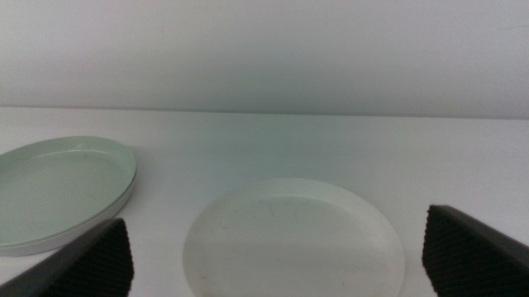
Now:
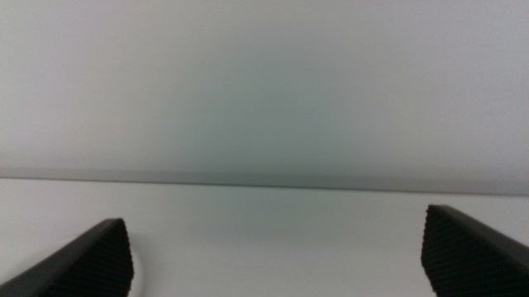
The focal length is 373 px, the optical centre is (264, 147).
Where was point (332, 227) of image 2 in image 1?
[369, 140]
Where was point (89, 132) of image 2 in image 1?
[107, 53]
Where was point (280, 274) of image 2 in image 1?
[312, 174]
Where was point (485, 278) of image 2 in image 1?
on the gripper
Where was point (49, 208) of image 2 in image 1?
[59, 119]
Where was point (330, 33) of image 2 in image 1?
out of view
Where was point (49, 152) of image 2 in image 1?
[64, 78]
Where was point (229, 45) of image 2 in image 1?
out of view
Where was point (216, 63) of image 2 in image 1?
out of view
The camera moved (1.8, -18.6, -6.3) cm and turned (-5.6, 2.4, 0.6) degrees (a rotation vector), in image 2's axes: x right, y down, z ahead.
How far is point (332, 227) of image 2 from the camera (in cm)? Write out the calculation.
Match in image 1: (369, 140)
Lens distortion: small
Corrected for the turn = (369, 140) rotated by (5.6, -2.4, -0.6) degrees = (353, 103)
Shift in y = 103 - 227 = -124 px
Pixels from centre = 103 - 147 = -44 px
Depth = (focal length × move down - pixels from centre × move ahead) / shift = (373 × (-18.6) - (-44) × (-6.3)) / (-124) = (-6937.8 - 277.2) / (-124) = -7215 / (-124) = 58.2 cm
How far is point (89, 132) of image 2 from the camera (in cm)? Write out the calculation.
Match in image 1: (107, 53)
Lens distortion: small
Corrected for the turn = (107, 53) rotated by (5.6, -2.4, -0.6) degrees = (82, 13)
Shift in y = 13 - 132 = -119 px
Pixels from centre = 13 - 147 = -134 px
Depth = (focal length × move down - pixels from centre × move ahead) / shift = (373 × (-18.6) - (-134) × (-6.3)) / (-119) = (-6937.8 - 844.2) / (-119) = -7782 / (-119) = 65.4 cm
